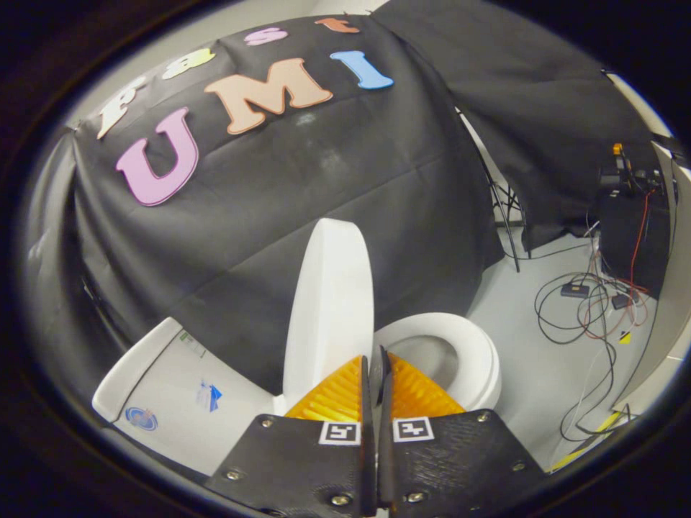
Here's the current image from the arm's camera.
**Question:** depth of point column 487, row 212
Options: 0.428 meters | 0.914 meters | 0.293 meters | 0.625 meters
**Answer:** 0.914 meters

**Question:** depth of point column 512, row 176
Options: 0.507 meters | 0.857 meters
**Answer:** 0.857 meters

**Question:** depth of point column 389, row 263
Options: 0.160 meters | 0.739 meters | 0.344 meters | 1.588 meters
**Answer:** 0.739 meters

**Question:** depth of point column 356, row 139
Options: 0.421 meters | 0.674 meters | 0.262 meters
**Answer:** 0.674 meters

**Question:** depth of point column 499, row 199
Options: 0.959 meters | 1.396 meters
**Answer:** 0.959 meters

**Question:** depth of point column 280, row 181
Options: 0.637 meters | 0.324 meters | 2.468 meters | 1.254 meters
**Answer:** 0.637 meters

